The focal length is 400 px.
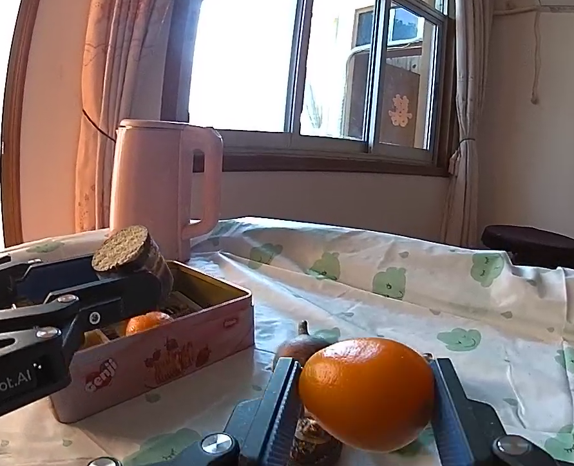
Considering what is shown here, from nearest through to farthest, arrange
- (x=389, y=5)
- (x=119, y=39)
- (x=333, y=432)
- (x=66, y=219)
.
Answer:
(x=333, y=432)
(x=119, y=39)
(x=66, y=219)
(x=389, y=5)

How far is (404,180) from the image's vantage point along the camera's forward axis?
210.4 cm

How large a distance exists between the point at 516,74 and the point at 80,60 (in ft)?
8.248

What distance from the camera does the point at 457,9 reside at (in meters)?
2.027

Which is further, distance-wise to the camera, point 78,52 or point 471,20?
point 471,20

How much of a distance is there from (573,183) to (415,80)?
119.0cm

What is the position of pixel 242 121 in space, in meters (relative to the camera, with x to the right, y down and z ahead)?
(-0.192, -0.456, 1.575)

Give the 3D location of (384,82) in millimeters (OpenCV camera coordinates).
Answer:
(498, -830, 1996)

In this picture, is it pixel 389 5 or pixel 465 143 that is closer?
pixel 389 5

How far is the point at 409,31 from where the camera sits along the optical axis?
2115 millimetres

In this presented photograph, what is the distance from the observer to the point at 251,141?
1577 mm

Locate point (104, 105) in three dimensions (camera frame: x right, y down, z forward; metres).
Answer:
(-0.547, -0.375, 1.037)

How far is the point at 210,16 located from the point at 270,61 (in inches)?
13.58

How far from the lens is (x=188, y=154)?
22.82 inches

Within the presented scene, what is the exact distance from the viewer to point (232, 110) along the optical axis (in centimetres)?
153.9

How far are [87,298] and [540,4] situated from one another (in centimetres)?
293.0

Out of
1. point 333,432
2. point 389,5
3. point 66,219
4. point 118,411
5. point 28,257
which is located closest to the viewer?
point 333,432

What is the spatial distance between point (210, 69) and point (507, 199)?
2.030 m

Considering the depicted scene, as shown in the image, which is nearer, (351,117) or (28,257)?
(28,257)

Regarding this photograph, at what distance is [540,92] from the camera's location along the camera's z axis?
81.98 inches

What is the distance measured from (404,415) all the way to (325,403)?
2.1cm

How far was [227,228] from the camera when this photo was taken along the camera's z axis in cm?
64.0

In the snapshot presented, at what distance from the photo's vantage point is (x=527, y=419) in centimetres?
22.4
